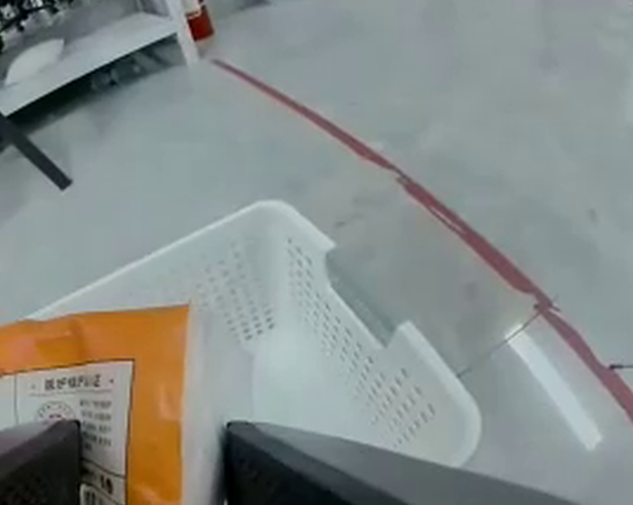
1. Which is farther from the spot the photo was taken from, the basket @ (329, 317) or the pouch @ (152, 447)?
Of the basket @ (329, 317) and the pouch @ (152, 447), the more distant from the viewpoint is the basket.
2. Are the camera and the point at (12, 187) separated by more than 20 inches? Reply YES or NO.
YES
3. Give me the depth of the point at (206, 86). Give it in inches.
Seen from the camera, the point at (206, 86) lies at a depth of 41.2 inches.
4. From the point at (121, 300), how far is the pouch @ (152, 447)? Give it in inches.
The distance of the point at (121, 300) from the pouch @ (152, 447) is about 9.8 inches.
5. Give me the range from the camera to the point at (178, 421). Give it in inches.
Looking through the camera, the point at (178, 421) is about 3.7 inches away.
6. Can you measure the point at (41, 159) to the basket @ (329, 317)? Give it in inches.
The point at (41, 159) and the basket @ (329, 317) are 30.7 inches apart.
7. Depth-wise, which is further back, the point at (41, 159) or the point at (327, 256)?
Of the point at (41, 159) and the point at (327, 256), the one sitting further away is the point at (41, 159).
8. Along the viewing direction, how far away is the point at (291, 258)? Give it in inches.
By my estimate, the point at (291, 258) is 13.9 inches from the camera.
